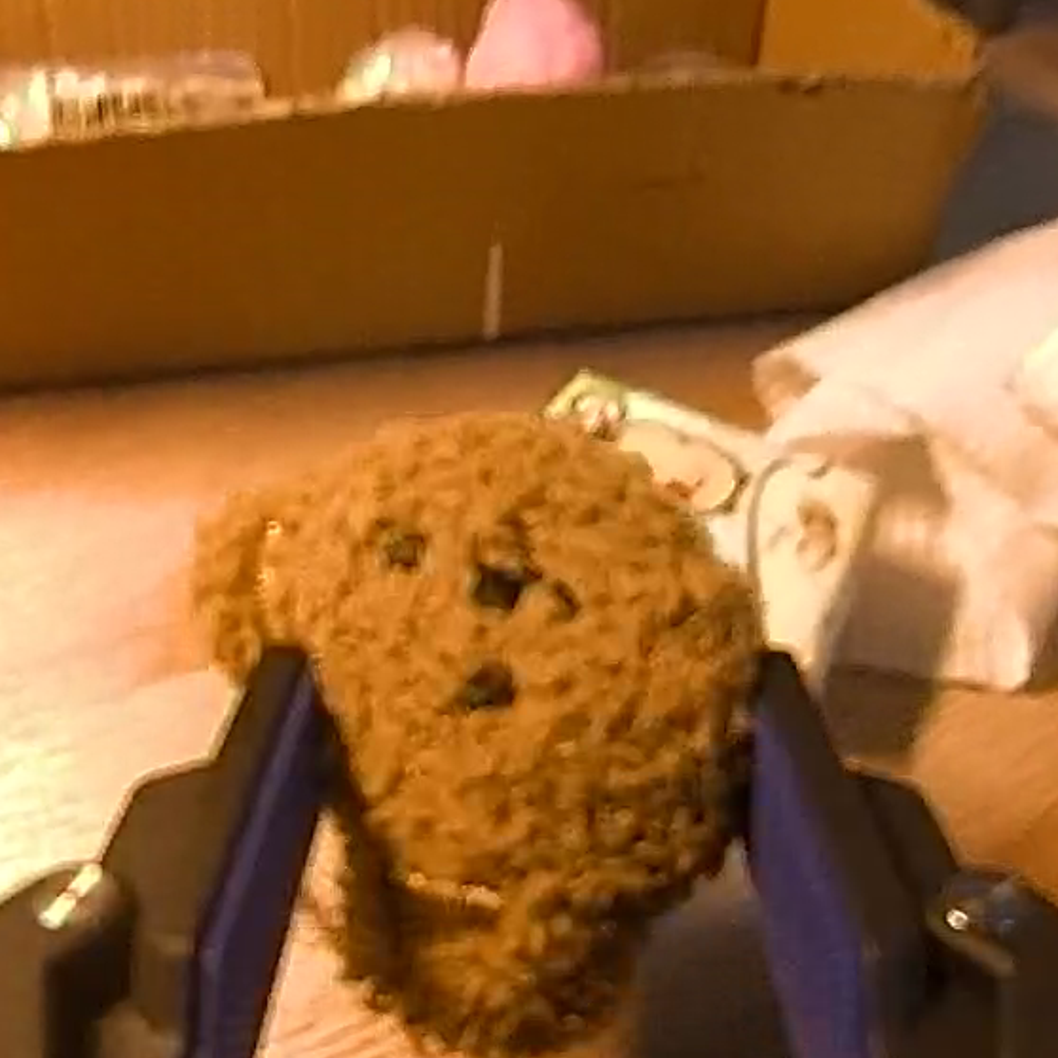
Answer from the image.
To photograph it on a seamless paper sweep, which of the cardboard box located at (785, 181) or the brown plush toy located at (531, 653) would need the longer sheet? the cardboard box
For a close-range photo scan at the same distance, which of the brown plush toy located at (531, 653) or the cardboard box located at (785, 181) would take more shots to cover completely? the cardboard box
